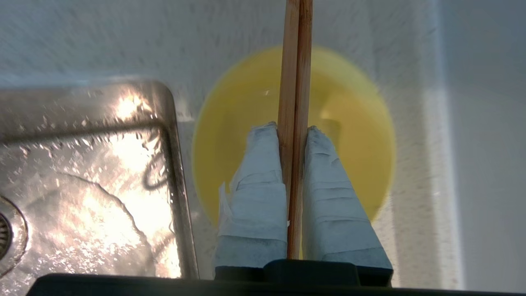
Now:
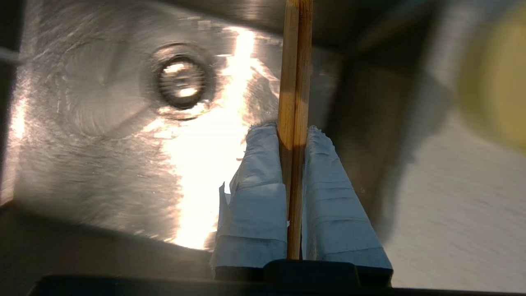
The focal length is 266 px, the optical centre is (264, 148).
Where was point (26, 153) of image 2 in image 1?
out of view
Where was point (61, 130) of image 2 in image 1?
out of view
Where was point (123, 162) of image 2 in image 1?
out of view
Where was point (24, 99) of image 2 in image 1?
out of view
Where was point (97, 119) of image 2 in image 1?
out of view
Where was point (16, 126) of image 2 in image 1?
out of view
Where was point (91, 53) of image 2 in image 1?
out of view
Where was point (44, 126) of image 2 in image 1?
out of view
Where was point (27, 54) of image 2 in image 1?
out of view
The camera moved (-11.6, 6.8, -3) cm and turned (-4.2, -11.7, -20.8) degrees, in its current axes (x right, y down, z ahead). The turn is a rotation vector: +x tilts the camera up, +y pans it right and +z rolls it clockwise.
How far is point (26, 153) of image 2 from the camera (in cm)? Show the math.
In image 1: out of view, so can't triangulate
Depth ≈ 41.4 cm
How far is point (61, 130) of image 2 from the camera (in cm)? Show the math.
In image 1: out of view, so can't triangulate
Depth ≈ 41.5 cm
